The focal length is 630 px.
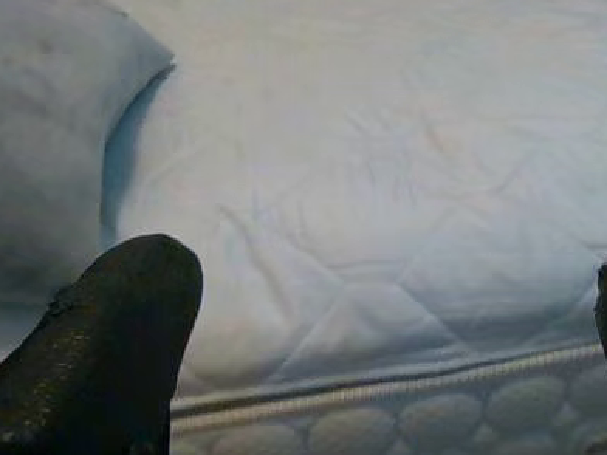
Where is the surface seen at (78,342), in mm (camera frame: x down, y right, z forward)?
(12, -24, 70)

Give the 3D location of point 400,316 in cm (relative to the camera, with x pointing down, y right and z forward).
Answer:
(6.2, 6.6, 43.5)

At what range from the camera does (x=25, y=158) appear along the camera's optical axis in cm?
41.2

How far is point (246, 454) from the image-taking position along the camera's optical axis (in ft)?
1.51

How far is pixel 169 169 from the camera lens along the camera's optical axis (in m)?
0.55

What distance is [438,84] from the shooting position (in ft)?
2.02

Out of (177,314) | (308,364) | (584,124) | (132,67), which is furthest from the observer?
(132,67)

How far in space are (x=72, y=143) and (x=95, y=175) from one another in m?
0.03

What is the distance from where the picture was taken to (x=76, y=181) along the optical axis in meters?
0.44

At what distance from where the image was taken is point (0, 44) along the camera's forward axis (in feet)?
1.51

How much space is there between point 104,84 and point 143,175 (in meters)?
0.08

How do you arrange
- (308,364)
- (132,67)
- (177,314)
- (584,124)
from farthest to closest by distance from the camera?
(132,67) → (584,124) → (308,364) → (177,314)

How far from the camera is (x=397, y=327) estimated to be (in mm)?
434

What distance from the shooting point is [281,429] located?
1.490ft

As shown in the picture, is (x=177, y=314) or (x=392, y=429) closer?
(x=177, y=314)

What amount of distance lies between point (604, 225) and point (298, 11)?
52.3cm

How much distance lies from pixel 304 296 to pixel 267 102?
25.1 centimetres

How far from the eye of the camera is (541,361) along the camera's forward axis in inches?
17.60

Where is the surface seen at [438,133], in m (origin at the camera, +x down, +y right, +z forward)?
(-0.081, 0.116, 0.542)

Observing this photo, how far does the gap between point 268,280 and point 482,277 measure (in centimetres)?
15.1

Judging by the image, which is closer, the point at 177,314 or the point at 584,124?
the point at 177,314

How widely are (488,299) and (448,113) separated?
205mm

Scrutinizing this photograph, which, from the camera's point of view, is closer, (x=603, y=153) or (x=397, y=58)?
(x=603, y=153)
